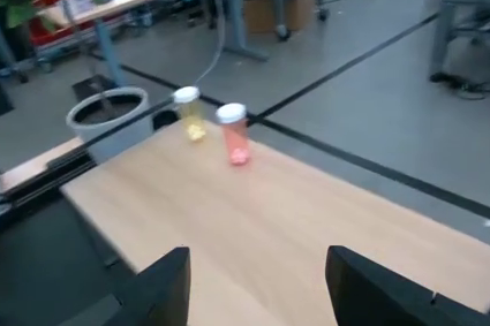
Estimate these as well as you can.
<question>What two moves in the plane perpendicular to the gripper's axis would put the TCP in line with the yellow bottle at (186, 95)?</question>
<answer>Roughly 0.052 metres to the left and 0.015 metres up.</answer>
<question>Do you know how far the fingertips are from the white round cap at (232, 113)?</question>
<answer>0.279 metres.</answer>
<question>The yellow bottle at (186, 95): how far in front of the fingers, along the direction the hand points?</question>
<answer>It's 0.340 metres.</answer>
